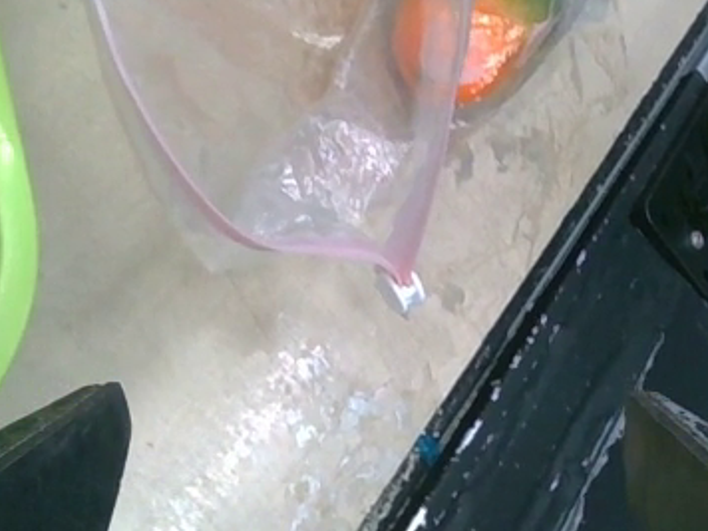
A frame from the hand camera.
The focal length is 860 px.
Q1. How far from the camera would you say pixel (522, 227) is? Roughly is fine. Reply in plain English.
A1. In this image, the depth of pixel (522, 227) is roughly 0.40 m.

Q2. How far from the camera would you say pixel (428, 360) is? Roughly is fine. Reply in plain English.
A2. In this image, the depth of pixel (428, 360) is roughly 0.35 m.

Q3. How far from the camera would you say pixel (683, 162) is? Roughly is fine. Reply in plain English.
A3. In this image, the depth of pixel (683, 162) is roughly 0.46 m.

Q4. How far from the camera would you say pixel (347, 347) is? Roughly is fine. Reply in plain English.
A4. In this image, the depth of pixel (347, 347) is roughly 0.33 m.

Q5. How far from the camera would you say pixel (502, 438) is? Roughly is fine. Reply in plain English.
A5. In this image, the depth of pixel (502, 438) is roughly 0.36 m.

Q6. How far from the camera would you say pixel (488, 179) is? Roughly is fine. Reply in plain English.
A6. In this image, the depth of pixel (488, 179) is roughly 0.39 m.

